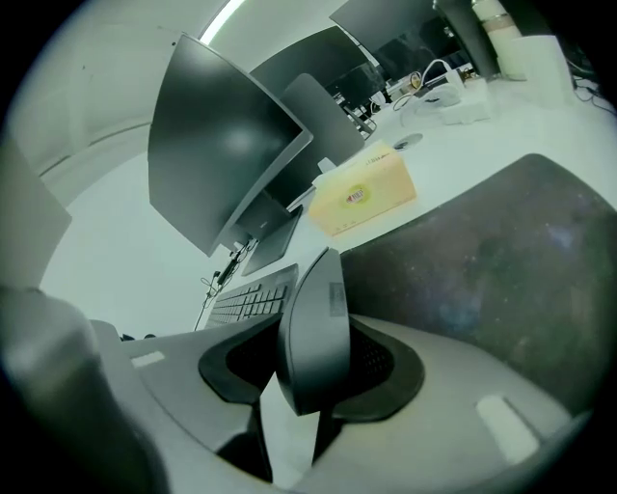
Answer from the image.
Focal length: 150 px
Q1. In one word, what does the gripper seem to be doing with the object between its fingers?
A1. Grasping

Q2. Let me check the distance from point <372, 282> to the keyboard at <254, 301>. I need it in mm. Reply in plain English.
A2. ~183 millimeters

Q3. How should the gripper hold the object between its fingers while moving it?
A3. Firmly but gently, without squeezing hard

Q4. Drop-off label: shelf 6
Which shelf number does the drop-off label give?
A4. The drop-off label gives shelf 6.

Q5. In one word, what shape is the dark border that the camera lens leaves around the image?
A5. Circular

